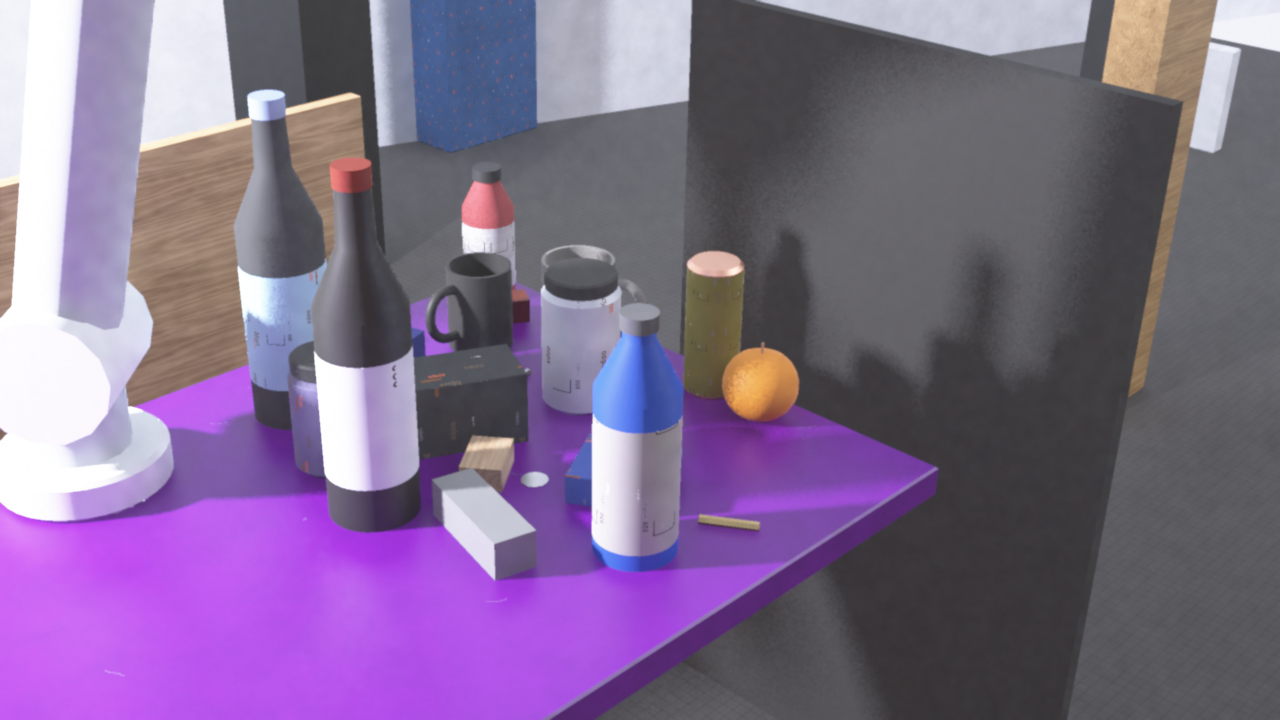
Relative to the camera, the bottle @ (365,368) sits at a depth of 1.16 m.
The real-world distance between the spot at pixel (438,399) and the mug @ (475,302) is approximately 0.19 m.
The jar @ (577,330) sits 1.36 m from the camera.
The coin @ (534,480) lies at roughly 1.30 m from the camera.
